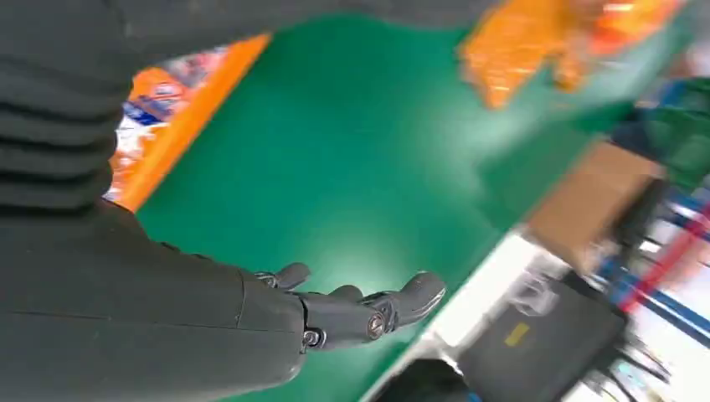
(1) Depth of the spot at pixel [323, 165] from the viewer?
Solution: 34.9cm.
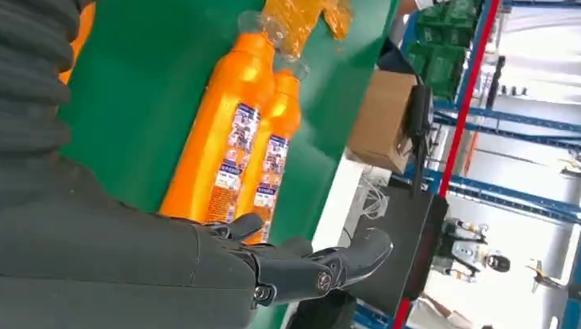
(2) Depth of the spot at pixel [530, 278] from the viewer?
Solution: 346.1cm.
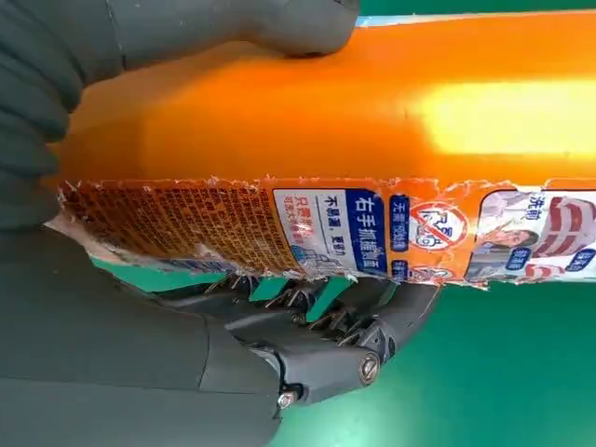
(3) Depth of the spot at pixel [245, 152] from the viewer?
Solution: 9.8cm.
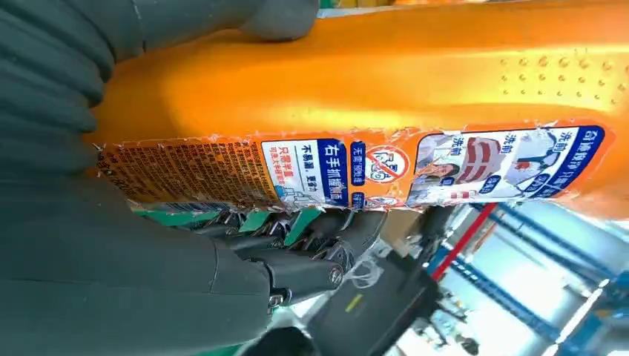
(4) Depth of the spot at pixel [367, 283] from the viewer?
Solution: 97.6cm.
